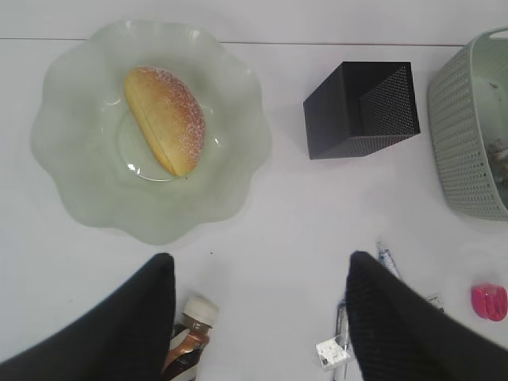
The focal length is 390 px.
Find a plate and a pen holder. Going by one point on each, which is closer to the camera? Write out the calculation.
Plate: pixel (88, 182), depth ≈ 37.5 cm
Pen holder: pixel (361, 111), depth ≈ 46.6 cm
Depths: 37.5 < 46.6
Answer: plate
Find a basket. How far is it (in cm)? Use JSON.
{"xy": [464, 135], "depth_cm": 42.5}
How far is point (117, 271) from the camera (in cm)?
39.5
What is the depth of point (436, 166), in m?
0.49
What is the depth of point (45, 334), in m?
0.37
